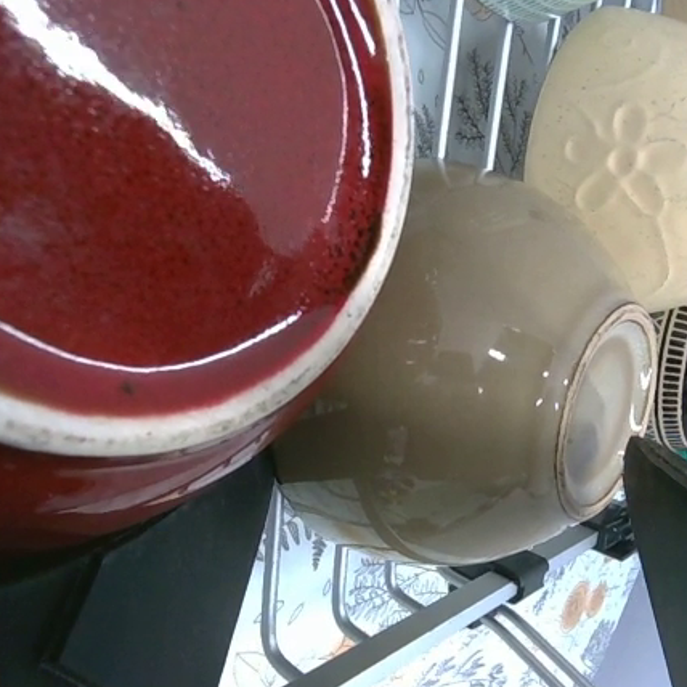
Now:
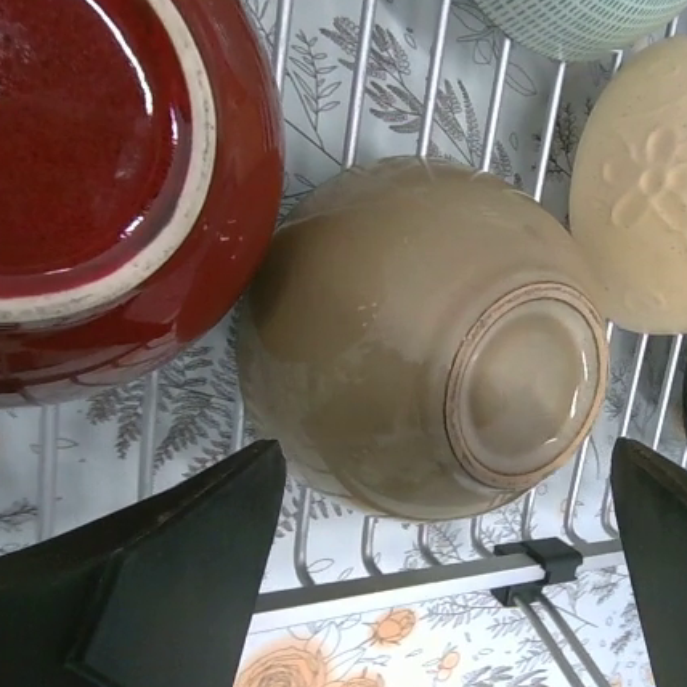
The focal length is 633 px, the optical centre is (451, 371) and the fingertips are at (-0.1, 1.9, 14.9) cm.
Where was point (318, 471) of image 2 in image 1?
[350, 523]
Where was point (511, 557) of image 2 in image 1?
[482, 580]
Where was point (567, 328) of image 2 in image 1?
[629, 344]
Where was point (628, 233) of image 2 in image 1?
[594, 217]
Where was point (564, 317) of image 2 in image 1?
[629, 334]
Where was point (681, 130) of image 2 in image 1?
[650, 108]
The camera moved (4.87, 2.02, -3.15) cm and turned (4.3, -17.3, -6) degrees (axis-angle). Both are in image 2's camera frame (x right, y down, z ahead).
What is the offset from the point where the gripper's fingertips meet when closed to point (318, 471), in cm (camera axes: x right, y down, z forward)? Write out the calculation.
Same point in image 1: (350, 523)
Lens distortion: small
Without the rotation = (350, 523) rotated by (-4.3, 17.3, 6) degrees = (524, 572)
Parallax in x = 524 - 318 = 206 px
Pixels from centre = 524 - 451 = 73 px
Depth = (focal length · move right - pixels from centre · move ahead) / parallax = (633 · 4.87 - 73 · (-3.15)) / 206 = (3082.71 - (-229.95)) / 206 = 3312.66 / 206 = 16.1 cm
Right of the camera = (x - centre x) · depth / focal length = (318 - 451) · 16.1 / 633 = -3.4 cm
Down from the camera = (y - centre y) · depth / focal length = (471 - 371) · 16.1 / 633 = 2.5 cm
Offset = (right, down, depth) - fingertips = (-3.4, 2.5, 16.1) - (-0.1, 1.9, 14.9) = (-3.3, 0.6, 1.2) cm
Would closing now pinch that exact spot? maybe
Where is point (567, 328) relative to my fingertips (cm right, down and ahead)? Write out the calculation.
Same point in image 1: (629, 344)
Lens distortion: small
Without the rotation = (629, 344) rotated by (-4.3, 17.3, 6) degrees = (862, 424)
Parallax in x = 862 - 567 = 295 px
Pixels from centre = 862 - 451 = 411 px
Depth = (focal length · move right - pixels from centre · move ahead) / parallax = (633 · 4.87 - 411 · (-3.15)) / 295 = (3082.71 - (-1294.65)) / 295 = 4377.36 / 295 = 14.8 cm
Right of the camera = (x - centre x) · depth / focal length = (567 - 451) · 14.8 / 633 = 2.7 cm
Down from the camera = (y - centre y) · depth / focal length = (328 - 371) · 14.8 / 633 = -1.0 cm
Offset = (right, down, depth) - fingertips = (2.7, -1.0, 14.8) - (-0.1, 1.9, 14.9) = (2.8, -2.9, -0.1) cm
Would closing now pinch that exact spot? no
